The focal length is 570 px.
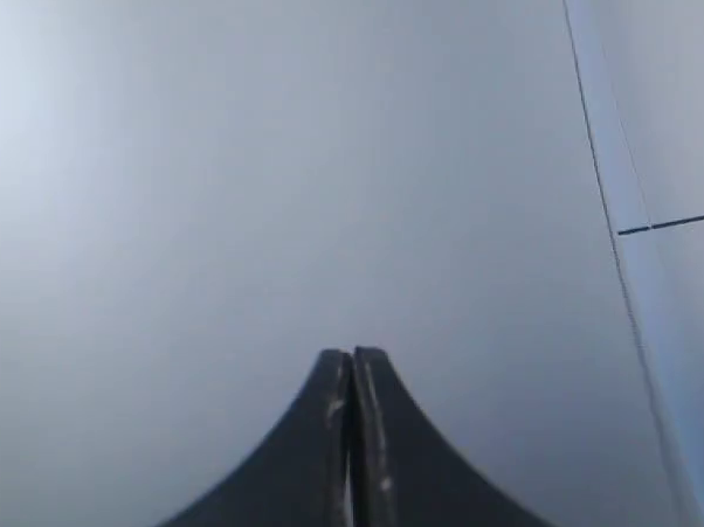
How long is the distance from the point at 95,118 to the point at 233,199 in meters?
0.171

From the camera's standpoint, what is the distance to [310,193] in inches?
26.64

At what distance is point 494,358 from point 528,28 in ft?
1.410

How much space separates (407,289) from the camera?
2.298 ft

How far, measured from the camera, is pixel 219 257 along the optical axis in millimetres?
652

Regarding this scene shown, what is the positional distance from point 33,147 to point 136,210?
12.4 centimetres

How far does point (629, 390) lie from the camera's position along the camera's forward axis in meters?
0.774

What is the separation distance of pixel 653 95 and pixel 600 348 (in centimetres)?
33.7

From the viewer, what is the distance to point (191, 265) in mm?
645

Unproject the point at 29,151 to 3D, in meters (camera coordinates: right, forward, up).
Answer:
(-0.344, 0.618, 0.120)

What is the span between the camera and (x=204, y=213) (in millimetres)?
651

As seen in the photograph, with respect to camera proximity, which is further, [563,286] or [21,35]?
[563,286]

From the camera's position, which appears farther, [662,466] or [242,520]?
[662,466]

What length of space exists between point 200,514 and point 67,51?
68.8cm

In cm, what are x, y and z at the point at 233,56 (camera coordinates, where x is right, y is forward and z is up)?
(-13.9, 66.7, 24.2)

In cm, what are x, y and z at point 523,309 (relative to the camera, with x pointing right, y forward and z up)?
(21.8, 73.8, -5.8)

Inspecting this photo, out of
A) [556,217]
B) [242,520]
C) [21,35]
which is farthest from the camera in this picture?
[556,217]

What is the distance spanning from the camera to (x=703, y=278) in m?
0.739

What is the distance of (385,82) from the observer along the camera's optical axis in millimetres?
703

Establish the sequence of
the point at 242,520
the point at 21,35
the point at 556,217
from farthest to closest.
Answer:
the point at 556,217
the point at 21,35
the point at 242,520

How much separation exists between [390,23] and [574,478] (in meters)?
0.622

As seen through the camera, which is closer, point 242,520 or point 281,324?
point 242,520

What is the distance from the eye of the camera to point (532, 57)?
74.5 cm
